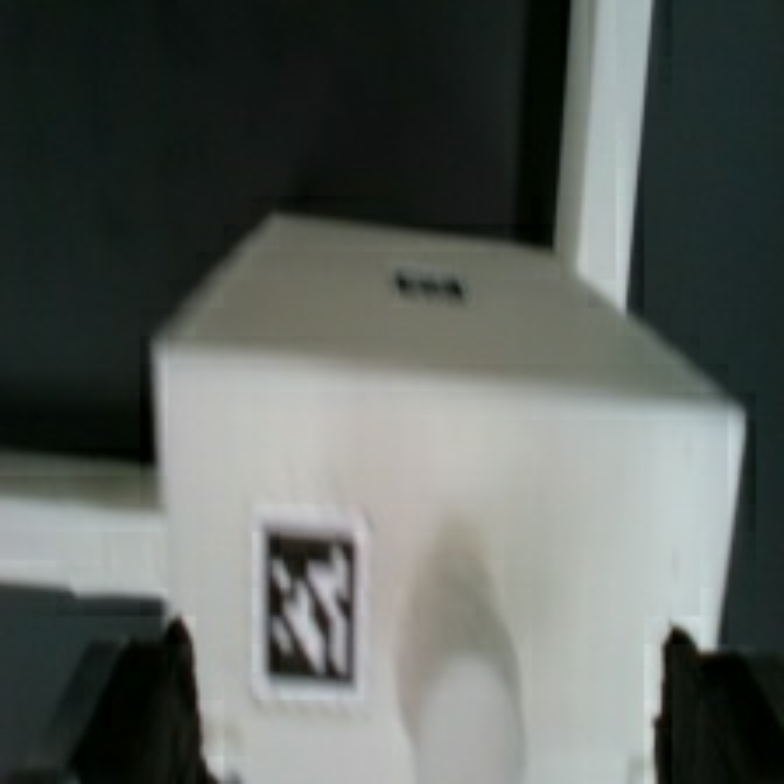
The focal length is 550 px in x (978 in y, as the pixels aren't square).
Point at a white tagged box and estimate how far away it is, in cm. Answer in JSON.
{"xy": [421, 421], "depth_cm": 11.1}
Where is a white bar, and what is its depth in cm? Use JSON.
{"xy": [614, 159], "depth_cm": 20.5}
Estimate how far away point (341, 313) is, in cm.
13.5
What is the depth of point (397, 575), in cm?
11.5
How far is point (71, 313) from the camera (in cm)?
24.2
